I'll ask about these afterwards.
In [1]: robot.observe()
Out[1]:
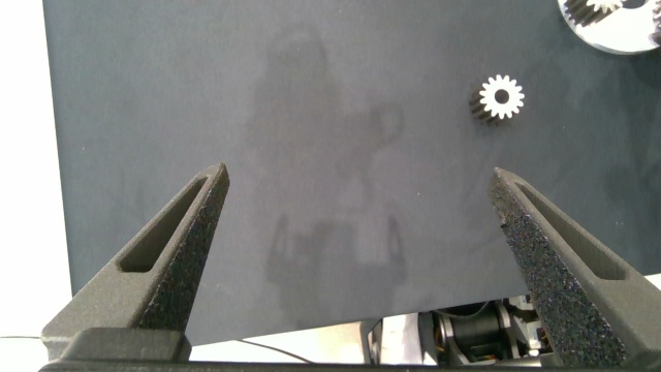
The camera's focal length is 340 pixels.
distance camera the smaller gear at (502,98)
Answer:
32.9 centimeters
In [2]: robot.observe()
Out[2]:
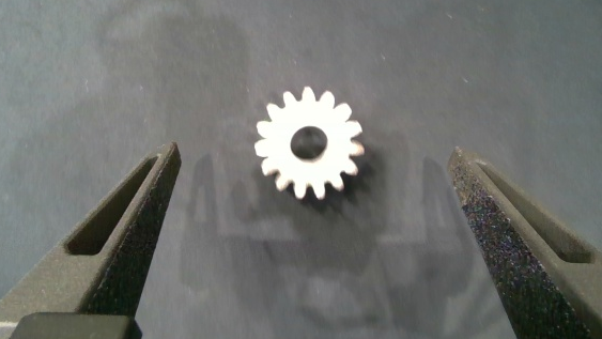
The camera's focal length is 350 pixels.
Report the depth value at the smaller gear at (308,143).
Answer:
15.0 centimeters
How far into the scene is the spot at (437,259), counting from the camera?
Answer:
16.6 centimeters
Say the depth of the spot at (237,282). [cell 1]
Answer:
32.8 centimeters
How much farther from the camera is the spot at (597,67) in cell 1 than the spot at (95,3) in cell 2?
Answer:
18.9 centimeters
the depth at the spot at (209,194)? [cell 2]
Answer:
16.3 centimeters
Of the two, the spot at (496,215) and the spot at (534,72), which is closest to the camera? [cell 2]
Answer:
the spot at (496,215)
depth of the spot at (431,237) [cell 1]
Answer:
33.4 centimeters
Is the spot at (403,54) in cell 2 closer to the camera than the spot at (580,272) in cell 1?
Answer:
no
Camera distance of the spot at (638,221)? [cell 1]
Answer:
33.8 centimeters
